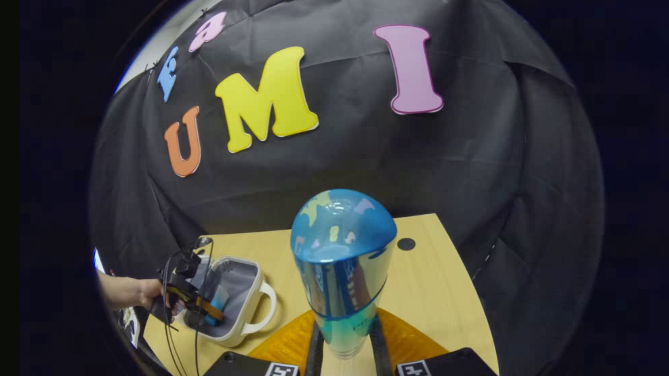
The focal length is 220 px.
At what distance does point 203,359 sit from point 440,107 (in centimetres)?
107.8

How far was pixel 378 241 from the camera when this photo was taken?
0.219 ft

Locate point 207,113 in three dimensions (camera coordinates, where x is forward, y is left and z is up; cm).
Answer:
(70.2, 47.0, 34.5)

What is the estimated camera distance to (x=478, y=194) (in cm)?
72.7

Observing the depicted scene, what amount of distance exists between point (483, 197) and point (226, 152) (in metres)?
1.001

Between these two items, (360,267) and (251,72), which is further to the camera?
(251,72)

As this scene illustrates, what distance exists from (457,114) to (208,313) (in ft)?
3.179

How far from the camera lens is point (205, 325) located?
16.43 inches

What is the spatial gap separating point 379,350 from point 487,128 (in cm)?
81.0

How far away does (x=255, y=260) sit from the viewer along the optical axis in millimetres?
701

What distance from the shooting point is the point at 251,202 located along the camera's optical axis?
84.4 cm

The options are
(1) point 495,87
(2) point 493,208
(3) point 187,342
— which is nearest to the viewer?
(3) point 187,342

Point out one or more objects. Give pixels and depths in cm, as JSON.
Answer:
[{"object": "shiny blue bottle", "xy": [343, 262], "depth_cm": 6.2}]

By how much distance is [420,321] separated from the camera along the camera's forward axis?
36.8 centimetres

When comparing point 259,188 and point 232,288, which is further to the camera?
point 259,188

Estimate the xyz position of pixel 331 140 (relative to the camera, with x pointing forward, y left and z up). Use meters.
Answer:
(0.693, 0.011, 0.173)

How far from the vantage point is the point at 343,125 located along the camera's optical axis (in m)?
0.667

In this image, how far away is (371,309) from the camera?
0.083m
